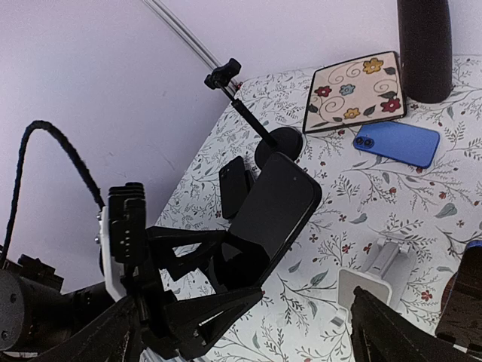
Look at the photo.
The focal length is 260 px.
Does the phone near x=410, y=145 lie left or right of the jaws? Answer: right
How far forward along the tool axis does the phone near x=410, y=145 sit relative to the gripper's fingertips, in inches? Answer: 10.6 in
